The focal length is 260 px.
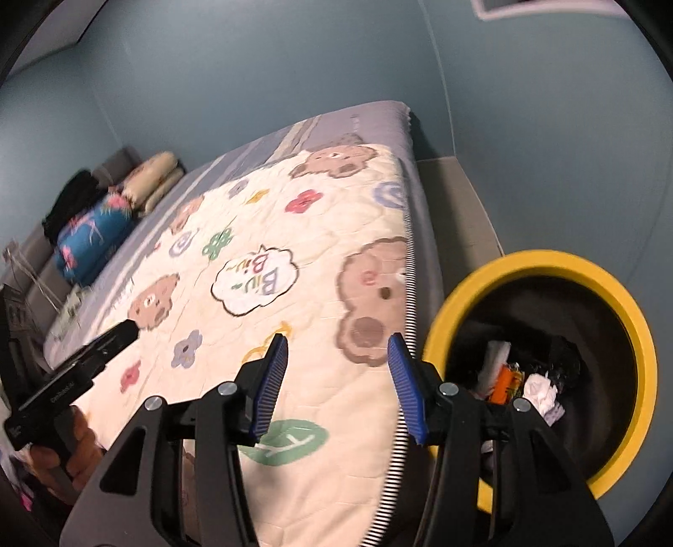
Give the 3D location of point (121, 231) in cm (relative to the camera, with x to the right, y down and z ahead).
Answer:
(-140.1, -26.9, 121.8)

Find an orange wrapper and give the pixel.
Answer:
(503,383)

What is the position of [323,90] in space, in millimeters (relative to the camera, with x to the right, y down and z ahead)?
(-89, -1139, 1317)

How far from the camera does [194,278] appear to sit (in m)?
0.506

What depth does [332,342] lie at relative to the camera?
279 mm

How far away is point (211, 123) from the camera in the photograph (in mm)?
1525

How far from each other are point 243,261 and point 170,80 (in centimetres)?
194.6

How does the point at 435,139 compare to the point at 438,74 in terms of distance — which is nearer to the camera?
the point at 438,74

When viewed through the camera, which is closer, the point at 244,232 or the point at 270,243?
the point at 270,243

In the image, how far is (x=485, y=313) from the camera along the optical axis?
0.818 ft

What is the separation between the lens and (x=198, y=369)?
12.90 inches

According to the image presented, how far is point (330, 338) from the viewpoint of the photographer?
284mm

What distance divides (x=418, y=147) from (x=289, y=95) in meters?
0.916

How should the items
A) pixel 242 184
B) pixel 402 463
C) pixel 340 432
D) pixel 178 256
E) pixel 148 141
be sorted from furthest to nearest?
pixel 148 141 > pixel 242 184 > pixel 178 256 > pixel 340 432 > pixel 402 463

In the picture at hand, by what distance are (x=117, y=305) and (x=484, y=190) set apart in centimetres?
151.0

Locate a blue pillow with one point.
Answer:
[91, 240]

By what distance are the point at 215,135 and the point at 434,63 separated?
160.4 cm

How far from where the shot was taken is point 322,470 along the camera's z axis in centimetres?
18.0

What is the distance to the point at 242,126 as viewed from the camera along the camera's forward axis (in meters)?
1.543
